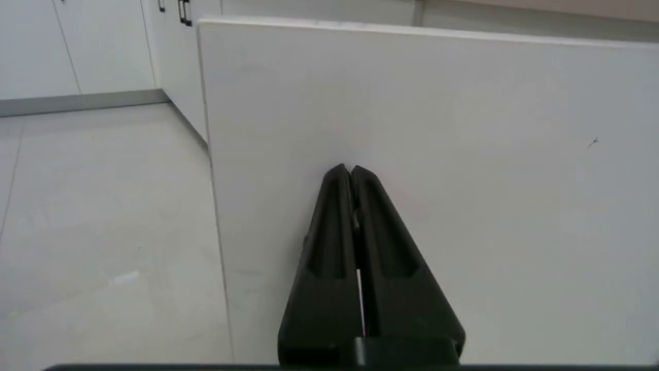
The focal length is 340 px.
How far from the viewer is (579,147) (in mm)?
132

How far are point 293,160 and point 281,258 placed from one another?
4.1 cm

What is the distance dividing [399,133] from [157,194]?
1.29m

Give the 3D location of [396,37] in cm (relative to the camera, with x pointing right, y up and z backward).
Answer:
(2.1, 4.6, -10.4)

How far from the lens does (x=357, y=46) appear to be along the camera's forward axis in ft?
0.34

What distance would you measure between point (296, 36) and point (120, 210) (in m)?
1.27

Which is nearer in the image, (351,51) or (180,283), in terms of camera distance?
(351,51)

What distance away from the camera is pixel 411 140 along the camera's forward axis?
122 millimetres

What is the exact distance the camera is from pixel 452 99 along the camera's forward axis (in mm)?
116

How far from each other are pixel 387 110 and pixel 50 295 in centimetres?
109.0

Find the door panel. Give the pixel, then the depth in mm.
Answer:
[494,144], 126 mm

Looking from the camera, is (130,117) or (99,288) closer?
(99,288)

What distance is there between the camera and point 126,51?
173.0cm

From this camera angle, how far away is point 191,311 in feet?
2.74

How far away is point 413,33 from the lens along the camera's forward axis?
0.10m

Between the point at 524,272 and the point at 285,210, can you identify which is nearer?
the point at 285,210

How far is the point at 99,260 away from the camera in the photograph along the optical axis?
96.9cm

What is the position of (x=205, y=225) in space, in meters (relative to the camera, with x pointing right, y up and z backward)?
(-0.396, -0.125, -1.083)
